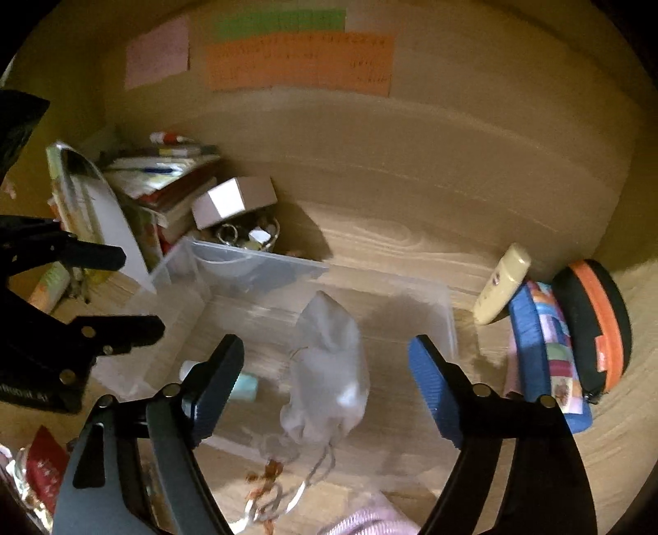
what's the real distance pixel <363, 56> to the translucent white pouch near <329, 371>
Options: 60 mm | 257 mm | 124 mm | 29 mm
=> 257 mm
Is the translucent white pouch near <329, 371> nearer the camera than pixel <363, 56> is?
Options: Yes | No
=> Yes
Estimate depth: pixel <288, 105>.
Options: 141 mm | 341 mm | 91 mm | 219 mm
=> 219 mm
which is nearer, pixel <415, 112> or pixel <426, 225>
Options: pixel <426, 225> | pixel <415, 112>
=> pixel <415, 112>
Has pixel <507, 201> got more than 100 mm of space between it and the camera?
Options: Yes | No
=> Yes
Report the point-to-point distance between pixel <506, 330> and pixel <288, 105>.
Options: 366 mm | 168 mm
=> 366 mm
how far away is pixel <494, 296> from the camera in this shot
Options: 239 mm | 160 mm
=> 239 mm
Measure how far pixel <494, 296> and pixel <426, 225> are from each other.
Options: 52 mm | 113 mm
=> 113 mm
